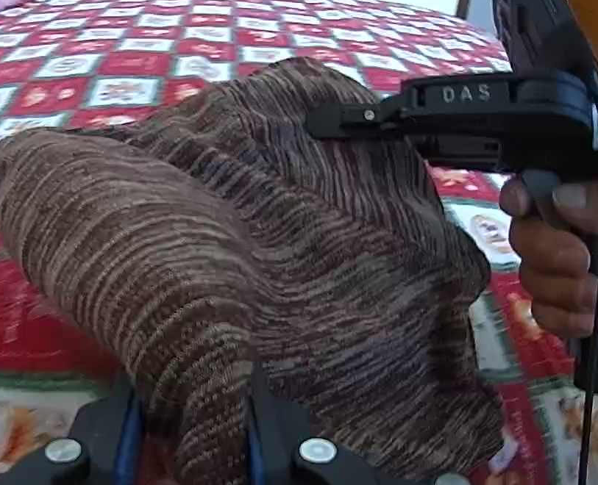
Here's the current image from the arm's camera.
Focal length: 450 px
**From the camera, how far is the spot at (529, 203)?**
18.2 cm.

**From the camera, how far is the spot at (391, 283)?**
17.5 cm.

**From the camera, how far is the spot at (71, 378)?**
20.2 cm.

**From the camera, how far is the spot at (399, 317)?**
16.8 cm.

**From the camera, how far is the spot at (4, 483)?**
5.5 cm.

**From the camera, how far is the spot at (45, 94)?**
46.8 cm.

